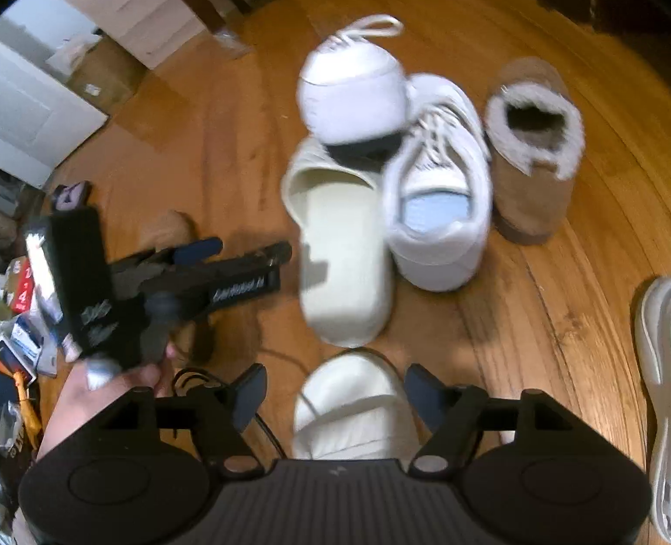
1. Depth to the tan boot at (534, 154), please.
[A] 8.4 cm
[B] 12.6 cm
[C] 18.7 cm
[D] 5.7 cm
C
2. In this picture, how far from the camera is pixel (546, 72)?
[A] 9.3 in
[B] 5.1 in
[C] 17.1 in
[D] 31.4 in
A
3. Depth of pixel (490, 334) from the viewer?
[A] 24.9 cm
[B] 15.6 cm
A
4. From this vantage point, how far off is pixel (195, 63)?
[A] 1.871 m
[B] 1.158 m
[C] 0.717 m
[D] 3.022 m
C
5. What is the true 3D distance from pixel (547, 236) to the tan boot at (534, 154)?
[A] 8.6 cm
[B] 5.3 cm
A
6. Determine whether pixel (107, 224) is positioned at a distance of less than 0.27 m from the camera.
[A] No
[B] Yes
A
